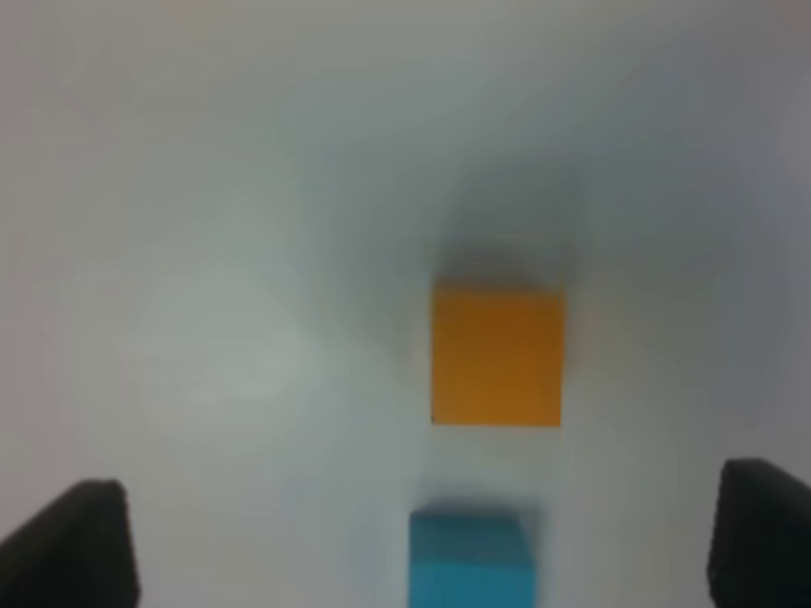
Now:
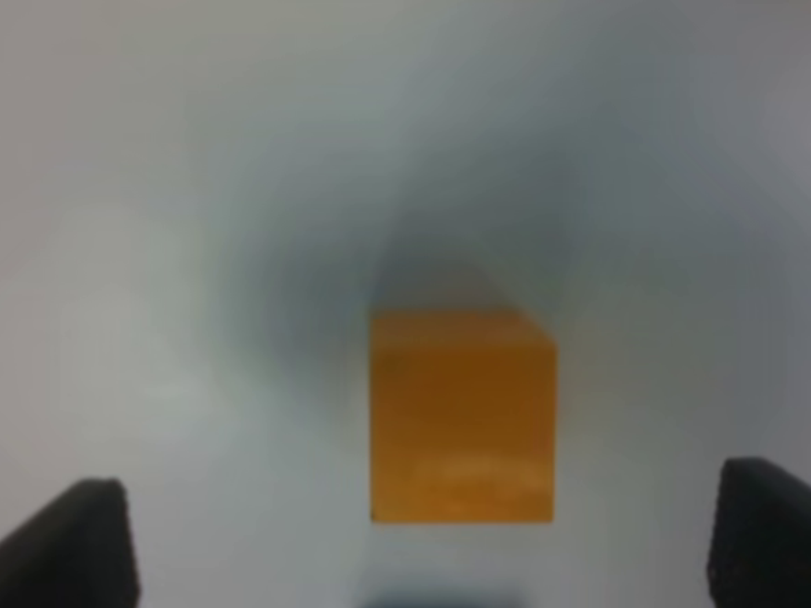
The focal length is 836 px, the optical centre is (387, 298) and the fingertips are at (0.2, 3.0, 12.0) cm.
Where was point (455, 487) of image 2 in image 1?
[490, 398]
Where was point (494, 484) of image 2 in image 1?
[519, 398]
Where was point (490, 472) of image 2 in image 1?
[516, 389]
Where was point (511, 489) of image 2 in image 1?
[531, 401]
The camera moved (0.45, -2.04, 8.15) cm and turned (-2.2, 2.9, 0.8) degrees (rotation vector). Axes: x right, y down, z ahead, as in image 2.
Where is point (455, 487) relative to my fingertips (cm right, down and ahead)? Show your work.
In image 1: (490, 398)
Lens distortion: small
Without the rotation = (490, 398) rotated by (2.2, -2.9, -0.8) degrees = (448, 364)
Disparity in y = 364 - 487 = -123 px
Pixels from centre = 364 - 298 = 66 px
Depth = (focal length · move down - pixels from centre · move ahead) / disparity = (836 · (-2.04) - 66 · 8.15) / (-123) = (-1705.44 - 537.9) / (-123) = -2243.34 / (-123) = 18.2 cm
Right of the camera = (x - centre x) · depth / focal length = (455 - 387) · 18.2 / 836 = 1.5 cm
Down from the camera = (y - centre y) · depth / focal length = (487 - 298) · 18.2 / 836 = 4.1 cm
From the fingertips = (right, down, depth) - fingertips = (1.5, 4.1, 18.2) - (0.2, 3.0, 12.0) = (1.3, 1.1, 6.2) cm
Is that point where the fingertips would close? no
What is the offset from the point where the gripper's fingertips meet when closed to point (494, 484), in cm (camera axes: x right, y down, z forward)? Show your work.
In image 1: (519, 398)
Lens distortion: small
Without the rotation = (519, 398) rotated by (2.2, -2.9, -0.8) degrees = (477, 363)
Disparity in y = 363 - 484 = -121 px
Pixels from centre = 363 - 298 = 65 px
Depth = (focal length · move down - pixels from centre · move ahead) / disparity = (836 · (-2.04) - 65 · 8.15) / (-121) = (-1705.44 - 529.75) / (-121) = -2235.19 / (-121) = 18.5 cm
Right of the camera = (x - centre x) · depth / focal length = (494 - 387) · 18.5 / 836 = 2.4 cm
Down from the camera = (y - centre y) · depth / focal length = (484 - 298) · 18.5 / 836 = 4.1 cm
From the fingertips = (right, down, depth) - fingertips = (2.4, 4.1, 18.5) - (0.2, 3.0, 12.0) = (2.2, 1.1, 6.5) cm
Is that point where the fingertips would close? no
